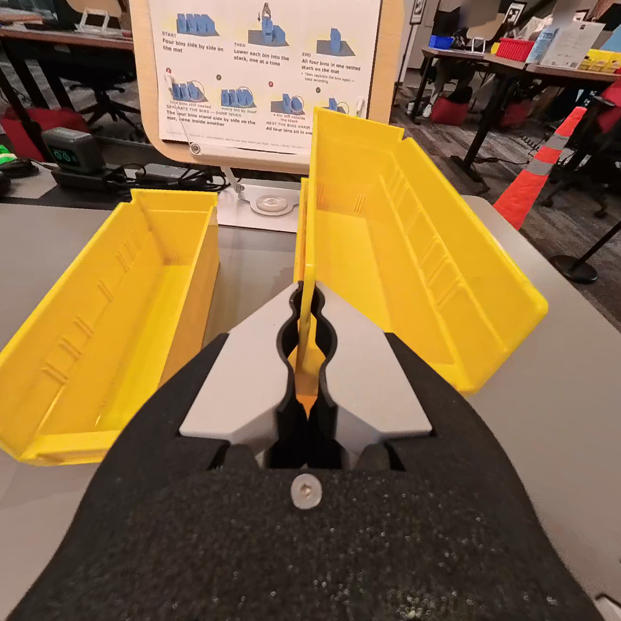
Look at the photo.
The distance between the lens and the surface at <508, 210> is 1563 millimeters.
Out of the surface at <122, 72> and the surface at <171, 230>, the one further from the camera is the surface at <122, 72>.
The surface at <543, 475> sits 244 millimeters from the camera.
The surface at <361, 196> is at a depth of 333 millimeters.
The depth of the surface at <263, 285> is 382 millimeters.
The range from the camera to the surface at <152, 204> is 340 millimeters.
